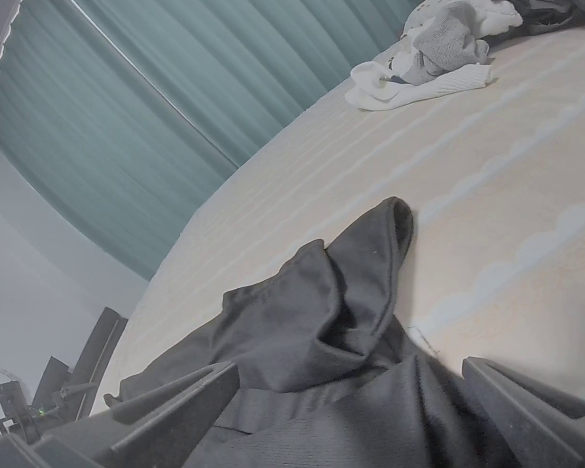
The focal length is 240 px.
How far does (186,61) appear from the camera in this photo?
4.295 feet

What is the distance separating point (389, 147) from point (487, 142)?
12.7 centimetres

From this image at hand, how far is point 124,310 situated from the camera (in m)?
2.11

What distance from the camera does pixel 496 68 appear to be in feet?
0.70

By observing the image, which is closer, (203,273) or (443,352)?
(443,352)

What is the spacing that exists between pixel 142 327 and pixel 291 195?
65.9 centimetres

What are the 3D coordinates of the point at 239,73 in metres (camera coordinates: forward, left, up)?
(1.359, 0.355, 0.965)

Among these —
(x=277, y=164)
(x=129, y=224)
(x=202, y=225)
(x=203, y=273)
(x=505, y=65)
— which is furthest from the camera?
(x=129, y=224)

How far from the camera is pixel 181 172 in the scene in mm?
1739

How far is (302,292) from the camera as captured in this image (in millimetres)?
193

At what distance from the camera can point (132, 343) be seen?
711 millimetres

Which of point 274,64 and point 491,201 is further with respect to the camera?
point 274,64

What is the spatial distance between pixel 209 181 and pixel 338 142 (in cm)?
153.6

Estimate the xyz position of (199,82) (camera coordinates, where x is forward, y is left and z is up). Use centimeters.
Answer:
(138.6, 60.5, 92.8)

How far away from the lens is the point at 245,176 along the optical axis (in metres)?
0.99

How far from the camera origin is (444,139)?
0.20 metres

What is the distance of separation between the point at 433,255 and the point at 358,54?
160.4 cm

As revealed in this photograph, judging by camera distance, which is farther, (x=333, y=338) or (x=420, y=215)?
(x=420, y=215)

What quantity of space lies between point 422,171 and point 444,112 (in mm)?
109

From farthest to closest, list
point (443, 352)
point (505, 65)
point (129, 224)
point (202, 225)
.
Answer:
point (129, 224), point (202, 225), point (505, 65), point (443, 352)

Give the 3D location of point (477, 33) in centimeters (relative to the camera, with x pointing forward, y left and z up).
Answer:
(22.5, -24.2, 29.3)

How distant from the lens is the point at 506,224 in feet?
0.36

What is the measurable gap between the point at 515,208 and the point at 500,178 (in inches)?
1.30
